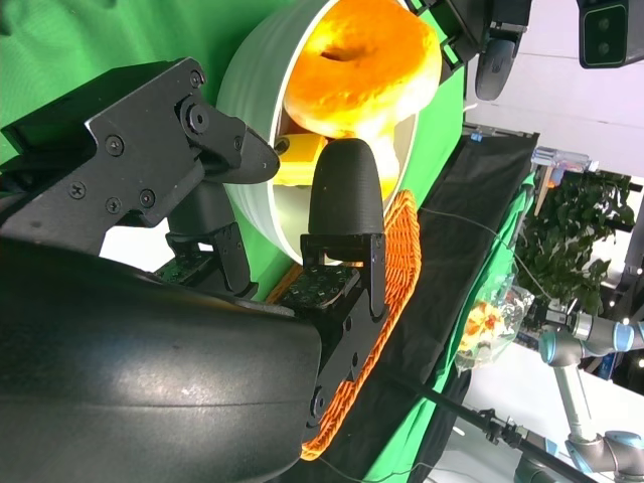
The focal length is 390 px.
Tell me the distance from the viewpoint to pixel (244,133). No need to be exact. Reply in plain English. 10 cm.
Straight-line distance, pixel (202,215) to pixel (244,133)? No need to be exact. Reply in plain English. Close to 3 cm.
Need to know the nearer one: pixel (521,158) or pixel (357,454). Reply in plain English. Pixel (357,454) is in front.
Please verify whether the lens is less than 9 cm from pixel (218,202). no
